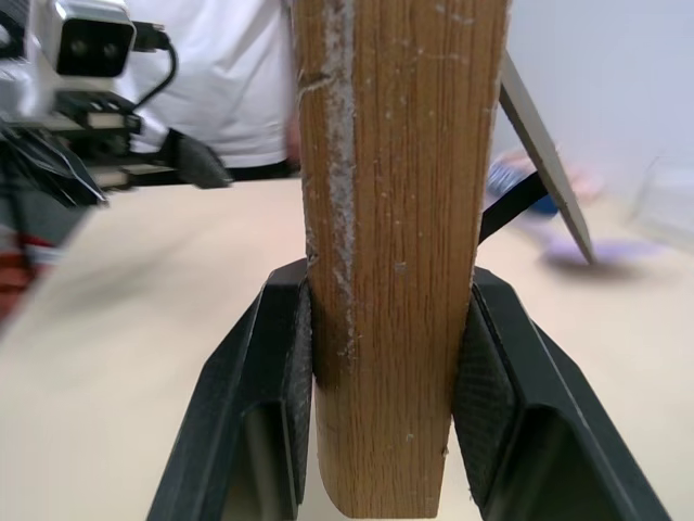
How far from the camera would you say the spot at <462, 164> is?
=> 6.5 centimeters
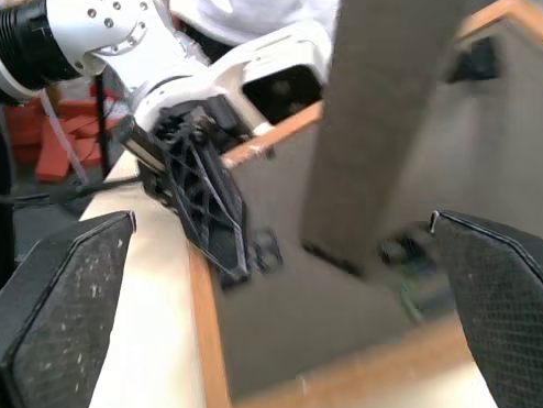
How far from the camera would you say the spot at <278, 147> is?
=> 21.6 centimeters
